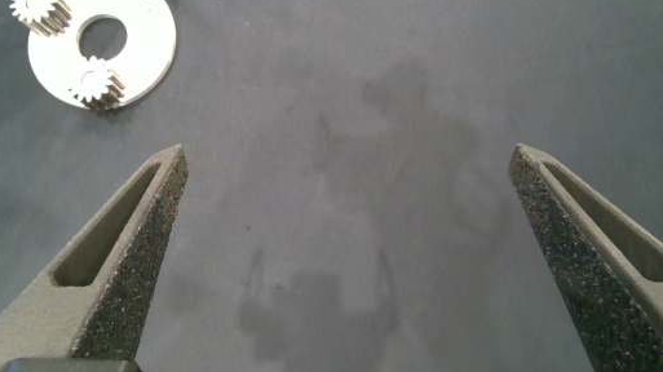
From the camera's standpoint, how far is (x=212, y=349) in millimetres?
347

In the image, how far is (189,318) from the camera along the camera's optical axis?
1.148ft

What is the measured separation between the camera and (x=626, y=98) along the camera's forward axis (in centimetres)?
40.2

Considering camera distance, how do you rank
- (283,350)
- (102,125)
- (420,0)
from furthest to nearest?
(420,0) > (102,125) > (283,350)

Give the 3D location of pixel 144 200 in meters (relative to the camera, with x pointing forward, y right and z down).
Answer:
(0.097, -0.044, 0.004)

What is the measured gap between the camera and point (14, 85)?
37.7 centimetres

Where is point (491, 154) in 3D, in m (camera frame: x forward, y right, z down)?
(0.386, 0.144, -0.029)

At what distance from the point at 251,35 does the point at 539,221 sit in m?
0.346

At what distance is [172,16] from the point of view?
0.395 metres

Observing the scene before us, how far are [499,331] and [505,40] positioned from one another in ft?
0.873

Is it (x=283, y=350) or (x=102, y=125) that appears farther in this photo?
(x=102, y=125)

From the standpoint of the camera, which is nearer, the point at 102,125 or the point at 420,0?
the point at 102,125

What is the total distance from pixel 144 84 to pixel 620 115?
441 millimetres

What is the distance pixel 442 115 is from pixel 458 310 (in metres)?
0.173

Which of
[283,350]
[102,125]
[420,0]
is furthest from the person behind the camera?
[420,0]

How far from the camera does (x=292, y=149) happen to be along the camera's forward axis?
37.8cm

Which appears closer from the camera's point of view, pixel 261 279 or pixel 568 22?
pixel 261 279

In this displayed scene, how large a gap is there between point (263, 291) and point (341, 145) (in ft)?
0.478

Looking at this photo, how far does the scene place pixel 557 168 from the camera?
0.375 feet

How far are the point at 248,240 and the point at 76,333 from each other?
0.298m

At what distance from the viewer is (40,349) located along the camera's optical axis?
0.065 metres

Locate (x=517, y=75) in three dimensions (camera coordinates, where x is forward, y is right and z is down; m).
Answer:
(0.400, 0.174, -0.104)

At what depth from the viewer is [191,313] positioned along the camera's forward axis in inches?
13.81
